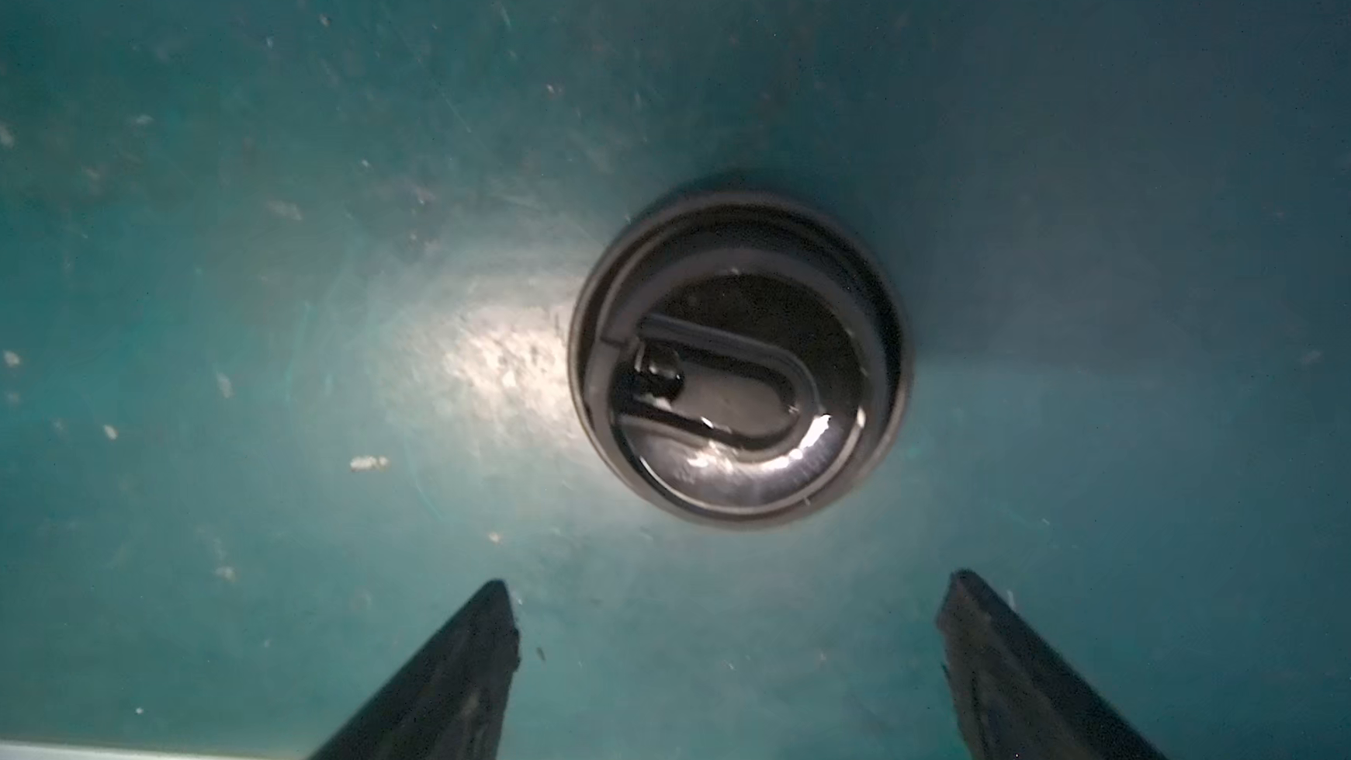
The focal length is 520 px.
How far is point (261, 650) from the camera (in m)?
0.178
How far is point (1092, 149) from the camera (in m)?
0.124
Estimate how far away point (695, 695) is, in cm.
17.7
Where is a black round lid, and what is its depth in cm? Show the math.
Position in the image: (738, 341)
Edge pixels: (618, 241), (857, 480)
Apparent size = √((857 − 618)² + (480 − 241)²) = 338 px
Real size ≈ 8.4 cm
Depth = focal length × real size / apparent size = 520 × 8.4 / 338 = 12.9 cm
